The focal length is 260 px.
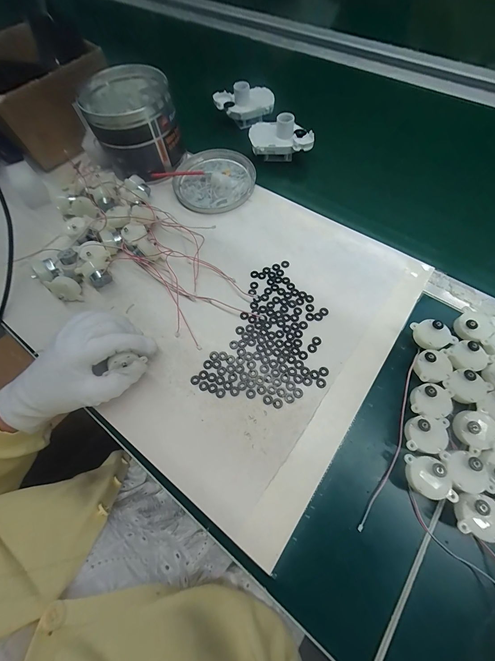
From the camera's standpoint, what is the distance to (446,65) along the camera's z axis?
530 mm

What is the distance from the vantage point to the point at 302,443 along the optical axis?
26.8 centimetres

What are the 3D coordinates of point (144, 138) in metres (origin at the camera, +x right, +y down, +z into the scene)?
(-0.149, -0.279, 0.368)

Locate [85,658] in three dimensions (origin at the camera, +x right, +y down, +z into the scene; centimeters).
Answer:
(-9.4, 19.0, 15.9)

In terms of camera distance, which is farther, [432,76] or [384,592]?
[432,76]

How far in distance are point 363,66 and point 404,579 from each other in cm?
84.4

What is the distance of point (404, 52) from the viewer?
56.3 cm

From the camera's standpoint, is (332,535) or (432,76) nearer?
(332,535)

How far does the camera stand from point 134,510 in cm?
28.5

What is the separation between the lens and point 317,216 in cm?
38.7

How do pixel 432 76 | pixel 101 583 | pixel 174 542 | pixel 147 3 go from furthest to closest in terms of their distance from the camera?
pixel 147 3 > pixel 432 76 > pixel 174 542 > pixel 101 583

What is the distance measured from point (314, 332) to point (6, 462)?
1.191 ft

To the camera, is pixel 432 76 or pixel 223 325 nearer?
pixel 223 325

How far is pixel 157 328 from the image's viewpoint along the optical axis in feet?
1.06

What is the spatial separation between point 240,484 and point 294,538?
0.212ft

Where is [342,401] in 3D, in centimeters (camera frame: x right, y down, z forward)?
(10.2, 7.5, 28.4)

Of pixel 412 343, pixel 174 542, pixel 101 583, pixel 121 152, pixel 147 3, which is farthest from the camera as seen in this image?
pixel 147 3

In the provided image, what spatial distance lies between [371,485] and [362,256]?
27.1 centimetres

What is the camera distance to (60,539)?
7.94 inches

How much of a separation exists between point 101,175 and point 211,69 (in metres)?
0.82

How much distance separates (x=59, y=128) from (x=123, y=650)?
67.9cm

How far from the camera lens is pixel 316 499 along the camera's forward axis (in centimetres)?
25.1

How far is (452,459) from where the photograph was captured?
0.24 metres
